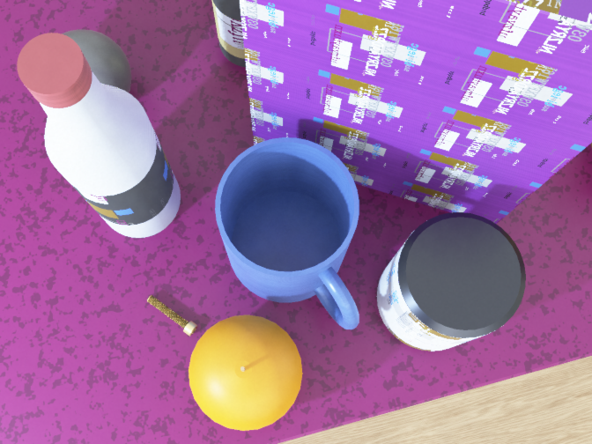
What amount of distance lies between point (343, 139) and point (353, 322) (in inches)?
4.56

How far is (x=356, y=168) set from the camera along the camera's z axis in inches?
21.40

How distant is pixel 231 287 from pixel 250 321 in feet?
0.21

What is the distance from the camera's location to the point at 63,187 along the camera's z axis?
1.879 ft

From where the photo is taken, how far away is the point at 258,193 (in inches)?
21.92

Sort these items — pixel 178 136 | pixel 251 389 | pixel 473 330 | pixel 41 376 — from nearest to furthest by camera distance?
pixel 473 330 < pixel 251 389 < pixel 41 376 < pixel 178 136

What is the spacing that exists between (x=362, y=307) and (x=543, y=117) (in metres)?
0.22

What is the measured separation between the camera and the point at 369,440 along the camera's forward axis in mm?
1403

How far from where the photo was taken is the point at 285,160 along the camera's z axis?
0.50 metres

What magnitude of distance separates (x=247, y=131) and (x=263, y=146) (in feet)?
0.40

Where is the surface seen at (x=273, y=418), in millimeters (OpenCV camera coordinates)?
(-14, 123, 491)

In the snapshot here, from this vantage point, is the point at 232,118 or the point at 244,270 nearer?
the point at 244,270

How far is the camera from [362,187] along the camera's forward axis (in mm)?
577

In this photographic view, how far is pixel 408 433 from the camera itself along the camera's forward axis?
4.616ft

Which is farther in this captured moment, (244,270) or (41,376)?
(41,376)

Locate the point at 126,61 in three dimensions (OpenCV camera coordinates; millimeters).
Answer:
(-121, -115, 553)

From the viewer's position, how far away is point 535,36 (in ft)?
1.04
